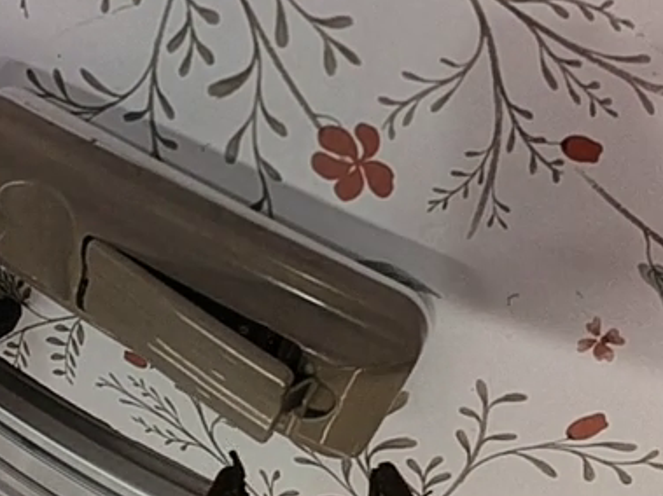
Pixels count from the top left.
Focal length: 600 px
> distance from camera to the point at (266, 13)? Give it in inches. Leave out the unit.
4.7
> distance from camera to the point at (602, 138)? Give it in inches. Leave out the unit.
4.3
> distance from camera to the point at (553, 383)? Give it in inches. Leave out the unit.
5.3
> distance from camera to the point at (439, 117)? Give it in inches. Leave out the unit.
4.6
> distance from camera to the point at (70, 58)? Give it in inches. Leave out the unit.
5.4
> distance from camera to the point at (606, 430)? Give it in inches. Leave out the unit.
5.3
